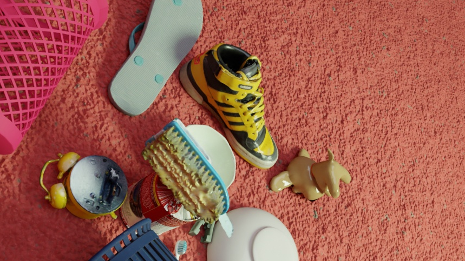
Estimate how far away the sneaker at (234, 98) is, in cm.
84.4
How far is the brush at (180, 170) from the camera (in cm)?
63.8
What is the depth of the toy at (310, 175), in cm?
90.7
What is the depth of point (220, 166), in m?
0.72
